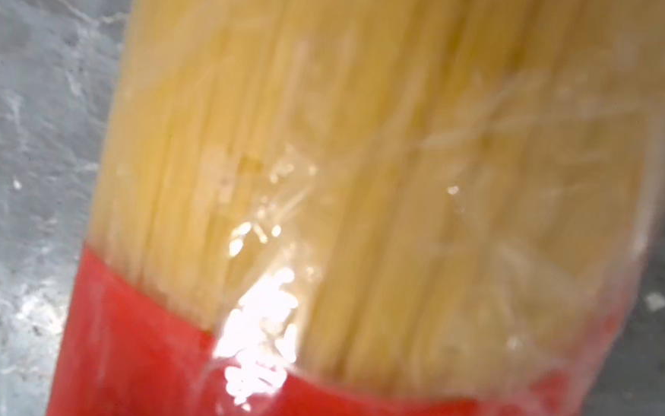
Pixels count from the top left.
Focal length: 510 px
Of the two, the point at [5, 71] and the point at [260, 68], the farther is the point at [5, 71].
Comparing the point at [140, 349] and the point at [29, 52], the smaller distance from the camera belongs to the point at [140, 349].
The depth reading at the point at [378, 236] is 0.06 meters.
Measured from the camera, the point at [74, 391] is 0.07 meters away.
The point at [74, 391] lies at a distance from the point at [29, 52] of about 0.06 meters.
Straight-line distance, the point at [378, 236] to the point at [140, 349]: 0.04 meters.
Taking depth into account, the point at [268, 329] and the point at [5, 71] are 0.07 meters apart.
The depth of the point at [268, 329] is 0.06 meters.
